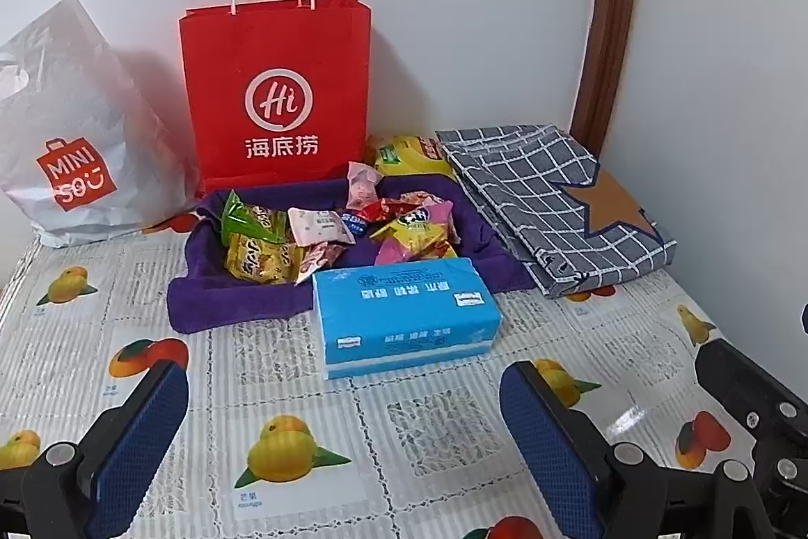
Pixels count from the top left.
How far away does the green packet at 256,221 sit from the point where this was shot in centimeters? Approx. 47.5 cm
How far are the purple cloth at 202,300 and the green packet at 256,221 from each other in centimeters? Approx. 12.0 cm
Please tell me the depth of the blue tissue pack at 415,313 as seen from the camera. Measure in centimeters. Approx. 34.9 cm
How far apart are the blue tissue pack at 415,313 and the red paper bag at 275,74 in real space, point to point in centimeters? Approx. 33.2 cm
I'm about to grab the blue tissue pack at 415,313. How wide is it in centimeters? Approx. 9.3 cm
